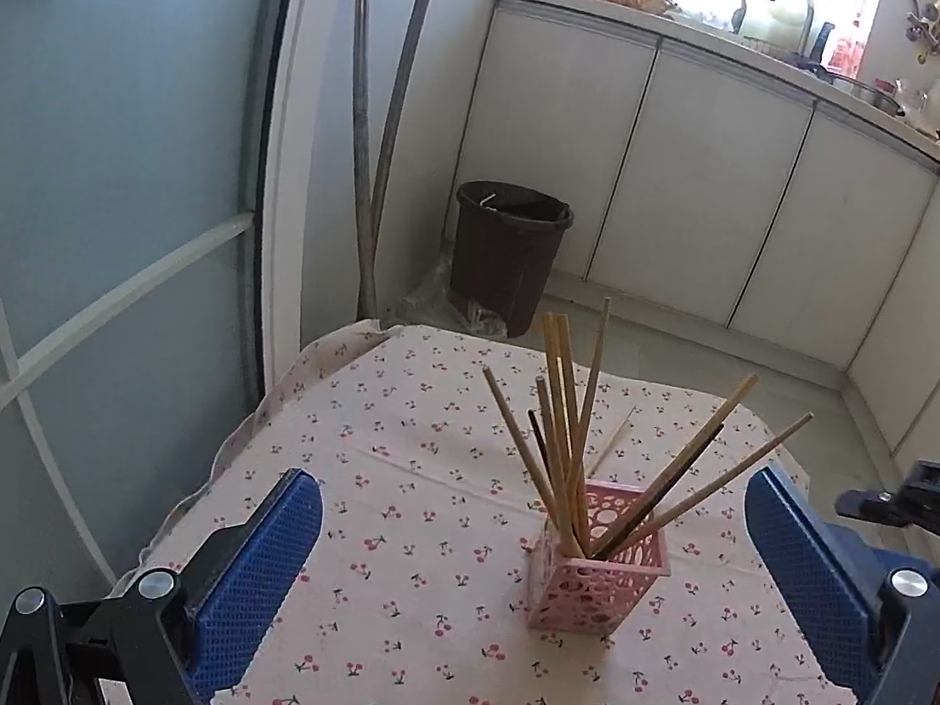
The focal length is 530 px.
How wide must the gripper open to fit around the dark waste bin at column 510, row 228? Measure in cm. About 21.4 cm, judging by the image.
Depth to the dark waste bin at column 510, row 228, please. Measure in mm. Roughly 1032 mm.
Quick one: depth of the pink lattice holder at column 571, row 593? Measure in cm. Estimated at 32.0 cm.
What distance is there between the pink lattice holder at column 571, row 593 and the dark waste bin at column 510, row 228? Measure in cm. Looks like 80.9 cm.
